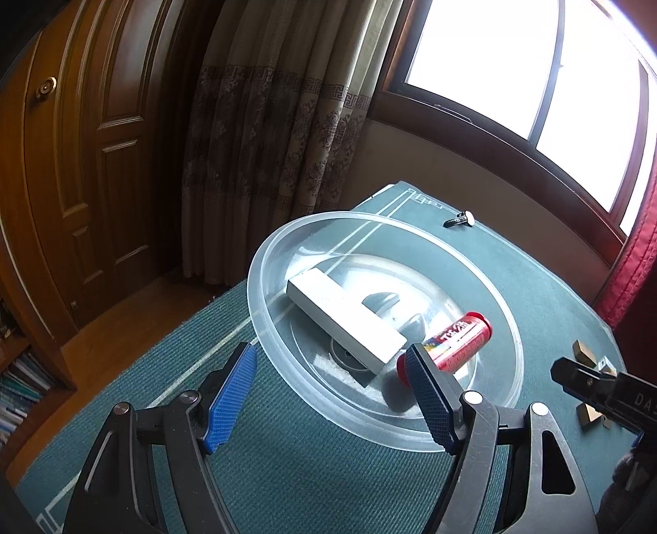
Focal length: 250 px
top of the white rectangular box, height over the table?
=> It reaches 1.8 centimeters.
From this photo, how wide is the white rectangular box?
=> 3.1 centimeters, roughly.
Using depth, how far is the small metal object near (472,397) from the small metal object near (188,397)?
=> Approximately 9.4 centimeters.
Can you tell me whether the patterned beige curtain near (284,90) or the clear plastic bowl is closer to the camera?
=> The clear plastic bowl, it seems.
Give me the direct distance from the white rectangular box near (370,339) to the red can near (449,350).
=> Roughly 5.4 centimeters in a straight line.
